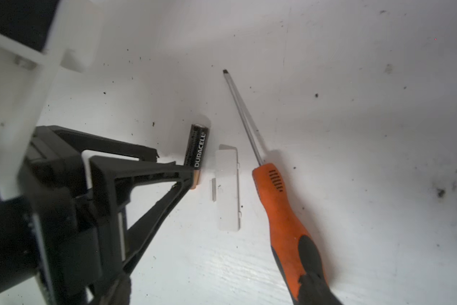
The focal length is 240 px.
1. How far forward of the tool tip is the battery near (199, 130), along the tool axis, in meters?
0.114 m.
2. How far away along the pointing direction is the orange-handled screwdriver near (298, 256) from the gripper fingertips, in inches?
1.3 in.
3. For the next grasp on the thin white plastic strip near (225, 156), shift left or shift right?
Right.
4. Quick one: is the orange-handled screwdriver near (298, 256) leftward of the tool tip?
No.
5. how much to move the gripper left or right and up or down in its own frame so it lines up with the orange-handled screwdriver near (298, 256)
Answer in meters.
0.048 m right, 0.022 m down.
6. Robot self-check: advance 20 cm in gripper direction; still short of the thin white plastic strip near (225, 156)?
No.
